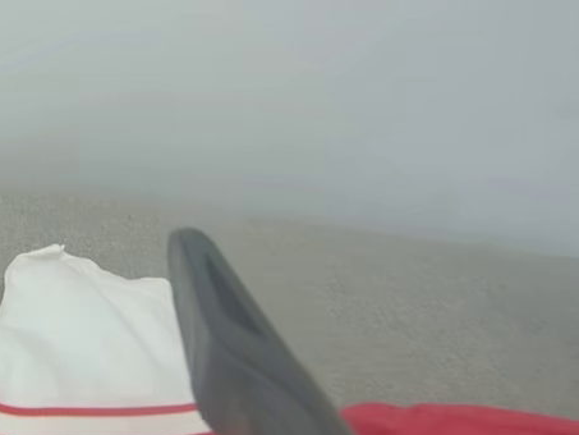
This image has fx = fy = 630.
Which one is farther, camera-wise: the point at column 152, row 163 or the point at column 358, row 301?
point at column 152, row 163
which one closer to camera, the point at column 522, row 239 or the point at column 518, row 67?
point at column 518, row 67
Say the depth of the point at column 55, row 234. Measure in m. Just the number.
0.373
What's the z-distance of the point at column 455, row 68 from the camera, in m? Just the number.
0.652
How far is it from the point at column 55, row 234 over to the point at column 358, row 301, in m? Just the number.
0.196
